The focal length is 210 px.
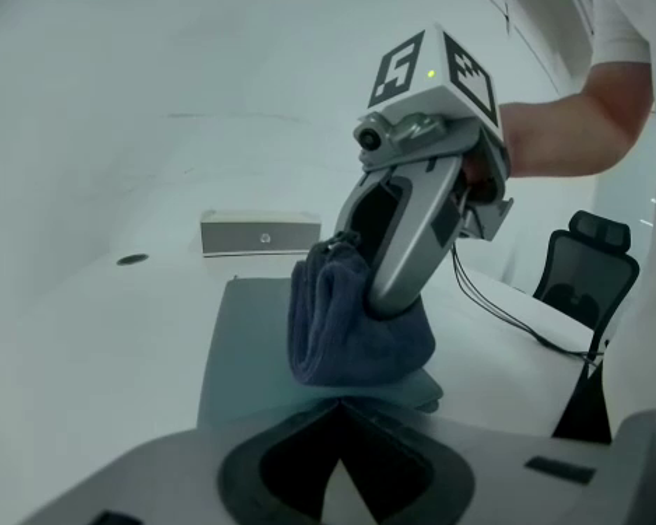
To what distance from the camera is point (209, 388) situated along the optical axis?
0.11m

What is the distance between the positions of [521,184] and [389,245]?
1.41m

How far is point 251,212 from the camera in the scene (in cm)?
50.3

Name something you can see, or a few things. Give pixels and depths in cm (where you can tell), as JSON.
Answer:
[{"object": "dark office chair", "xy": [595, 254]}, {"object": "box", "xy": [259, 234], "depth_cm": 41.7}, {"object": "cloth", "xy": [348, 339], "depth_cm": 9.4}, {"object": "notebook", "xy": [245, 346], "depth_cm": 14.5}]

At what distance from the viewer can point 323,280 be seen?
10.1cm

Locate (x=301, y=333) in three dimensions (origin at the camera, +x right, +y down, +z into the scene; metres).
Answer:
(-0.014, 0.038, 0.108)

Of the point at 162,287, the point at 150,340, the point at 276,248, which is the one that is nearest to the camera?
the point at 150,340

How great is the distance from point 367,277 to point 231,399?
0.372 feet

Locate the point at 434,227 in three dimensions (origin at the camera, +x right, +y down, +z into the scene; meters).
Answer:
(0.056, -0.020, 0.106)

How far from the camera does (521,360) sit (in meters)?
0.16

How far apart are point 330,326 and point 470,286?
39.5 centimetres

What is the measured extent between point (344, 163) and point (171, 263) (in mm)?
493

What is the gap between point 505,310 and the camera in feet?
0.91

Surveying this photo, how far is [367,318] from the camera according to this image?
108 millimetres

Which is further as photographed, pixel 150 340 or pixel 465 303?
pixel 465 303

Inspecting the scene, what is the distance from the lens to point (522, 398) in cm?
11.1

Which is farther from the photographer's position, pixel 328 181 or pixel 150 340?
pixel 328 181

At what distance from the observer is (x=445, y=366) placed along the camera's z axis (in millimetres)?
153
